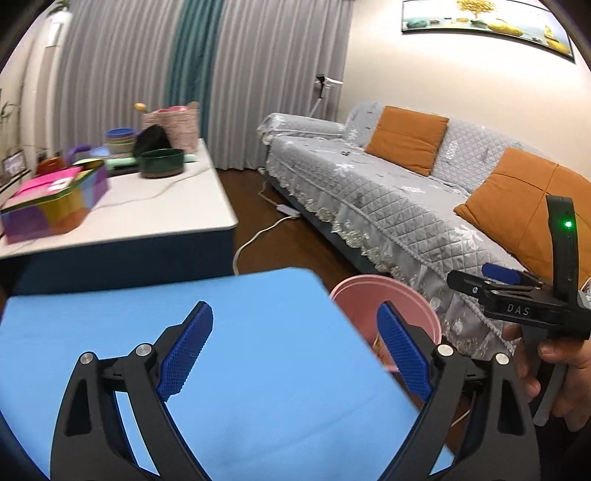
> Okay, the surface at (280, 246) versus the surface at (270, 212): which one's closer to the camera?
the surface at (280, 246)
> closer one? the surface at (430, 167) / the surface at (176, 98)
the surface at (430, 167)
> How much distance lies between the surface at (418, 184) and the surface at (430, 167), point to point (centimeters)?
38.4 centimeters
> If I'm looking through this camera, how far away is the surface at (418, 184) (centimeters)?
84.7 centimeters
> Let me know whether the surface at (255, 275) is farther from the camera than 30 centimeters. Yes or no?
yes
